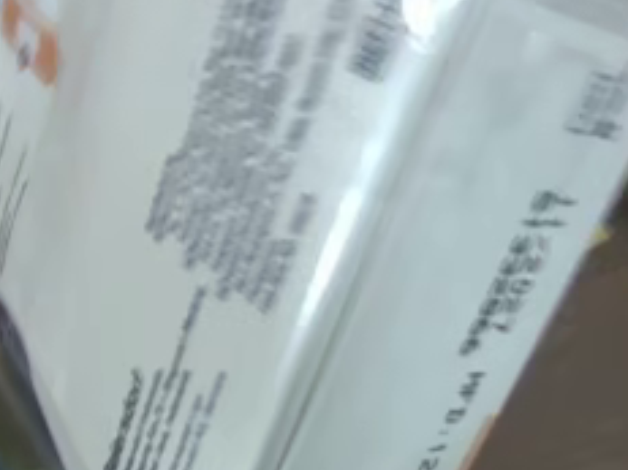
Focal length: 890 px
Out of point 536,414 and point 558,150, which is closer in?
point 558,150
Roughly how far is point 558,150 from point 216,365 in the actual scene, in centimetres? No need to be exact. Spell it out.
four centimetres
Distance of point 474,254 from the lens, in centimetres? No need to be exact. Spell it out.
seven centimetres
